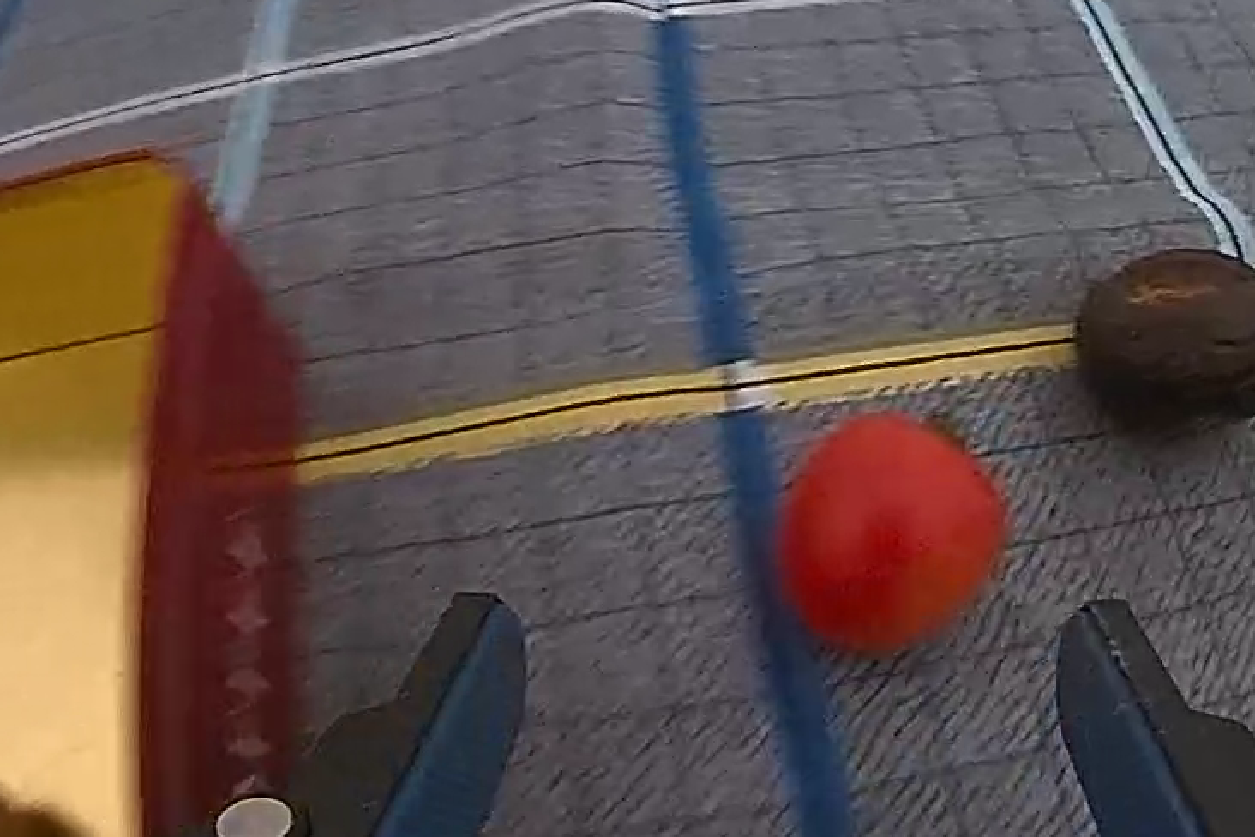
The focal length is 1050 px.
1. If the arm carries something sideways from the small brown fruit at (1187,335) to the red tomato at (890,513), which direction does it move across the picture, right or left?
Left.
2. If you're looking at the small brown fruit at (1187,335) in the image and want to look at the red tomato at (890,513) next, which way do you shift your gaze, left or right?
Left.
